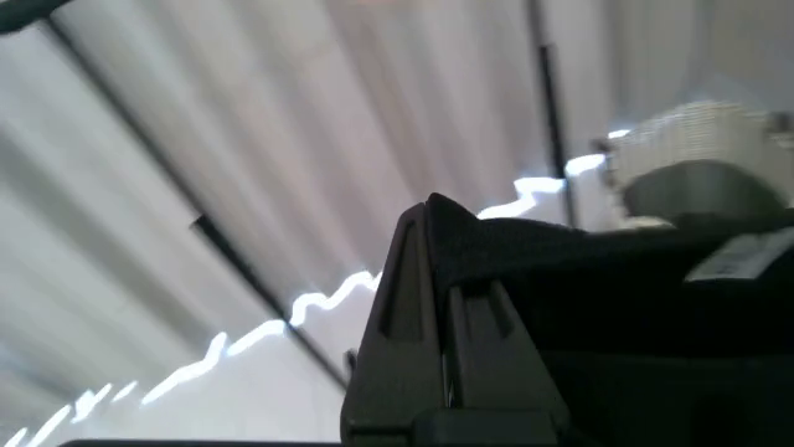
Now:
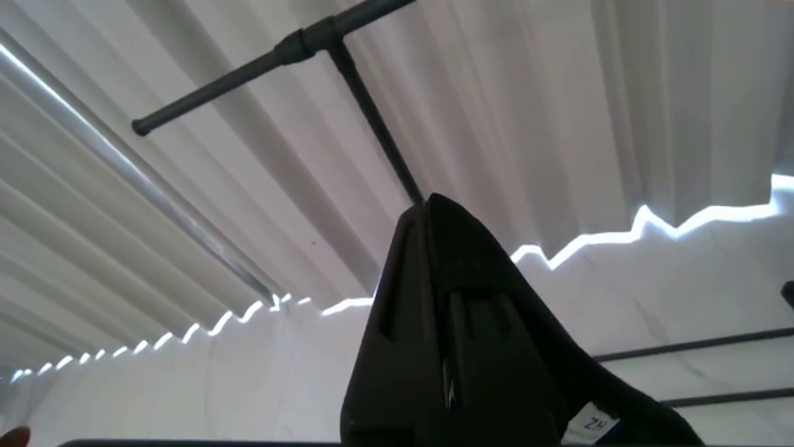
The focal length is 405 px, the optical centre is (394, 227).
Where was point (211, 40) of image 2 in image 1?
out of view
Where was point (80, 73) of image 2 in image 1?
out of view
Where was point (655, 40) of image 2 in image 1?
[402, 74]
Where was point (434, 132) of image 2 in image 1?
[236, 167]
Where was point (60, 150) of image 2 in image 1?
out of view
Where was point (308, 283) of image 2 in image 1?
[123, 365]
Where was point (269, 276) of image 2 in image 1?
[70, 367]
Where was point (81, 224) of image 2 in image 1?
out of view
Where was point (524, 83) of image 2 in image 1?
[308, 115]
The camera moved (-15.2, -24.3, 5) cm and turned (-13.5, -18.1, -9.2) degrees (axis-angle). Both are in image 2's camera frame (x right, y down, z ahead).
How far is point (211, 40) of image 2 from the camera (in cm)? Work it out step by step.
Match in image 1: out of view, so can't triangulate
Estimated depth ≈ 103.7 cm
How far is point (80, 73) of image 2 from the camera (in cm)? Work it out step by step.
Match in image 1: out of view, so can't triangulate
Estimated depth ≈ 113.6 cm
